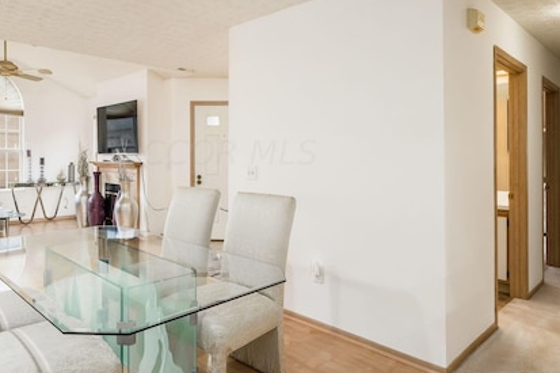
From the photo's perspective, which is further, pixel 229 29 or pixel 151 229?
pixel 151 229

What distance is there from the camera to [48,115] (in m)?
7.21

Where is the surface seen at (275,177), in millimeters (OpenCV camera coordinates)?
(-44, -79, 3211)

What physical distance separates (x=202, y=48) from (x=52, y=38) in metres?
1.41

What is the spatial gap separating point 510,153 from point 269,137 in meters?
2.06

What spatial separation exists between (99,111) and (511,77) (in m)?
5.82

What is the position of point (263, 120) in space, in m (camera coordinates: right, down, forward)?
(-0.14, -0.53, 3.26)

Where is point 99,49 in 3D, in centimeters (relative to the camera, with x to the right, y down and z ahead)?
(-183, -139, 390)

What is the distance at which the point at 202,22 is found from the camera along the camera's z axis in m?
3.23

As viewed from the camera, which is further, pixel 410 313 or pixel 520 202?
pixel 520 202

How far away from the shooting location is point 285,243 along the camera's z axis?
2336 mm

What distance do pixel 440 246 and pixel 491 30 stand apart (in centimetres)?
162

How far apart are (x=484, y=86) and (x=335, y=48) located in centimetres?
101

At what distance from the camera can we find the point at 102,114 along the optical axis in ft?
21.5

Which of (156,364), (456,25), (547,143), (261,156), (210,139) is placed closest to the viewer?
(156,364)

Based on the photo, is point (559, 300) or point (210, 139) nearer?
point (559, 300)

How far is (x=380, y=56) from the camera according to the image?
2599mm

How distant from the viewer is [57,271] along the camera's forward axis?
2265mm

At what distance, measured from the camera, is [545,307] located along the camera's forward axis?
3.76 m

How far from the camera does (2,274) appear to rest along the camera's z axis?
78.1 inches

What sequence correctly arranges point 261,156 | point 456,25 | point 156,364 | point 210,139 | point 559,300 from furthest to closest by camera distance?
point 210,139
point 559,300
point 261,156
point 456,25
point 156,364

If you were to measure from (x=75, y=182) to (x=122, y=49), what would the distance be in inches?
177

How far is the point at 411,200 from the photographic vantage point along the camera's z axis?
2.55 meters
